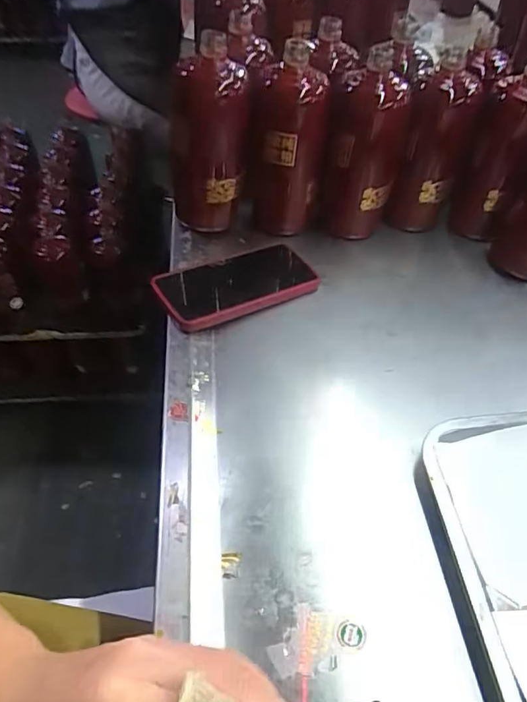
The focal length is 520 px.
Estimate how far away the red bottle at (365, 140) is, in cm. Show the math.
Endpoints: (386, 42), (345, 240)
True span ≈ 23.3 cm
Apparent span = √((386 − 345)² + (240 − 42)²) = 202 px
Distance = focal length × true span ÷ apparent span = 520 × 23.3 ÷ 202 = 60.0 cm
